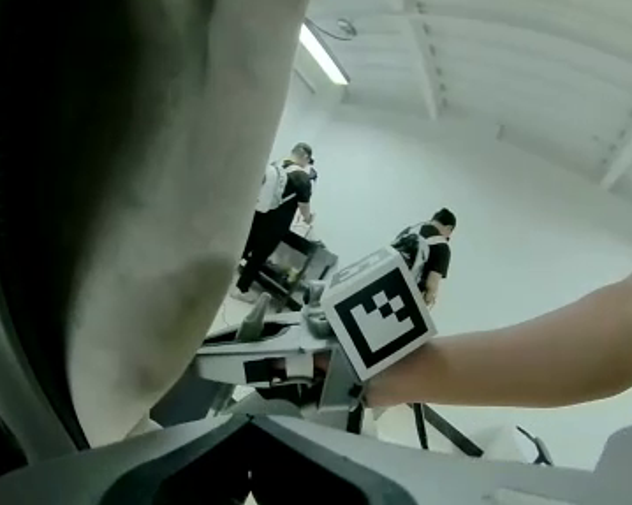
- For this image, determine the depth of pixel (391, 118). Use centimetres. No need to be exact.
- 311 centimetres.
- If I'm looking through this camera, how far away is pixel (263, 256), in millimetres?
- Close to 2468 millimetres.
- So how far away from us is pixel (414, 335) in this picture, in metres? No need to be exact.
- Looks like 0.18 metres.
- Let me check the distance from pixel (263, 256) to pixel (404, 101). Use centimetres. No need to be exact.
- About 248 centimetres apart.
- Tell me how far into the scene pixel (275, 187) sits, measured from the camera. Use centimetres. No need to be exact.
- The depth is 224 centimetres.
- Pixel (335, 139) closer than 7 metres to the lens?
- Yes
